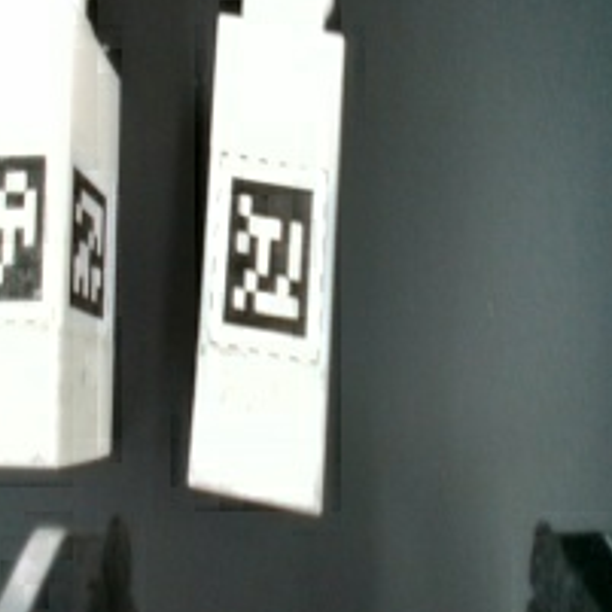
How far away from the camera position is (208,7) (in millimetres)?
148

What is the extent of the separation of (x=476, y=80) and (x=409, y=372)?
55 millimetres

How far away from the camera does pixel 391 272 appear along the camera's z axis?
145 millimetres

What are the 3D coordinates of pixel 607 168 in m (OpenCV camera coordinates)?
(0.091, -0.023, 0.148)

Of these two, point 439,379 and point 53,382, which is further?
point 439,379

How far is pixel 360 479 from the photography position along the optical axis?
141 mm

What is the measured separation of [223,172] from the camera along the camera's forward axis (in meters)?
0.12

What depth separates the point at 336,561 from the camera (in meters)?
0.14

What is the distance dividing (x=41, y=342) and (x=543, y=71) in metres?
0.15

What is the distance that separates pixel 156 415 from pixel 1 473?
46 millimetres

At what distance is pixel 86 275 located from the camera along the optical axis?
4.93 inches

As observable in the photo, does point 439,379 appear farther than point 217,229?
Yes

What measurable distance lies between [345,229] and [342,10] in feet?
0.13

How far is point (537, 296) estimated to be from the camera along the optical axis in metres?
0.14

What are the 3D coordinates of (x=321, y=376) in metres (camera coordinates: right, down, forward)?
(0.004, 0.009, 0.113)

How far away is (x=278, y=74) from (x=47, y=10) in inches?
2.20

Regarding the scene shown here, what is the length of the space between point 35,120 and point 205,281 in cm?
4.6

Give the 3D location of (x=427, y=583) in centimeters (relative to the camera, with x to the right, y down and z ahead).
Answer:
(3.5, 4.5, 13.9)

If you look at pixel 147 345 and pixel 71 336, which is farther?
pixel 147 345

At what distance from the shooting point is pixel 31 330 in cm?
11.2

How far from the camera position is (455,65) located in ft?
0.49
